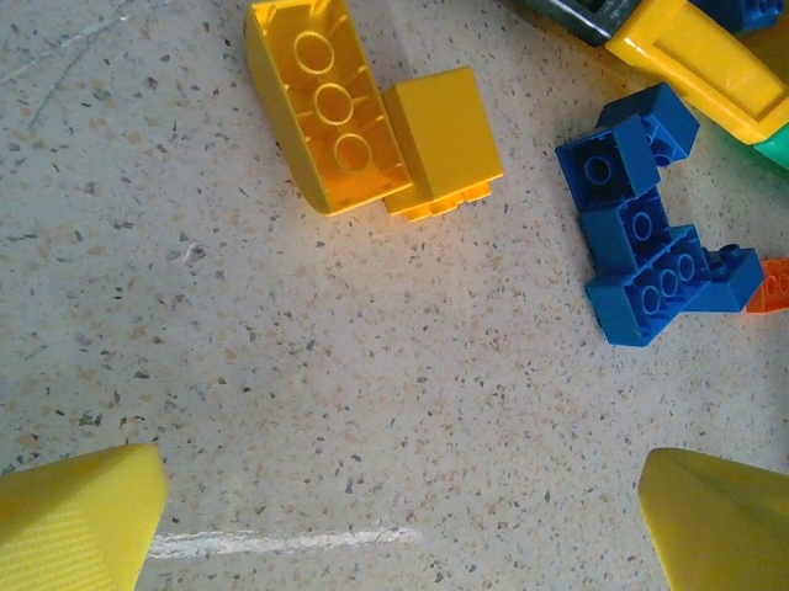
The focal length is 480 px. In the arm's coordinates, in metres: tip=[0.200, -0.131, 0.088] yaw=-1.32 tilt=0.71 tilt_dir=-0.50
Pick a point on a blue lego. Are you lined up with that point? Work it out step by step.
Blue lego: at (670, 122)
Where the gripper would land if lowered straight down: (283, 401)
Offset right in the picture ~ 0.162 m
Offset up in the picture ~ 0.114 m
Picture right, in the arm's axes = (cos(yaw), sin(yaw)) = (cos(-1.32), sin(-1.32)) = (0.248, -0.969)
Picture up, in the arm's axes = (-sin(yaw), cos(yaw)) = (0.969, 0.248)
Move = offset right * picture right + offset up * picture up = 0.162 * (0.248, -0.969) + 0.114 * (0.969, 0.248) = (0.151, -0.129) m
New position = tip + move = (0.200, -0.131) + (0.151, -0.129) = (0.351, -0.260) m
Distance to move = sqrt(0.151**2 + (-0.129)**2) = 0.199 m
Lined up (within 0.02 m)? 0.199 >= 0.02, so no
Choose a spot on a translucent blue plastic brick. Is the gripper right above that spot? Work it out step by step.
Translucent blue plastic brick: at (609, 169)
Where the gripper would land if lowered straight down: (283, 401)
Offset right in the picture ~ 0.134 m
Offset up in the picture ~ 0.091 m
Picture right, in the arm's axes = (cos(yaw), sin(yaw)) = (cos(-1.32), sin(-1.32)) = (0.248, -0.969)
Picture up, in the arm's axes = (-sin(yaw), cos(yaw)) = (0.969, 0.248)
Move = offset right * picture right + offset up * picture up = 0.134 * (0.248, -0.969) + 0.091 * (0.969, 0.248) = (0.121, -0.107) m
New position = tip + move = (0.200, -0.131) + (0.121, -0.107) = (0.321, -0.238) m
Distance to move = sqrt(0.121**2 + (-0.107)**2) = 0.162 m
Lined up (within 0.02 m)? 0.162 >= 0.02, so no
